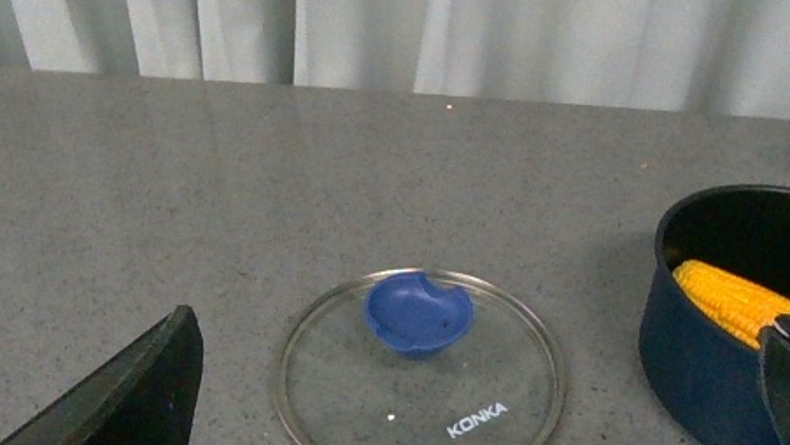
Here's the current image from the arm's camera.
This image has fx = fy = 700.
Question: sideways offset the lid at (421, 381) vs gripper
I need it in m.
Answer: 0.002 m left

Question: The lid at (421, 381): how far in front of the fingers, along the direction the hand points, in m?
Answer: 0.219 m

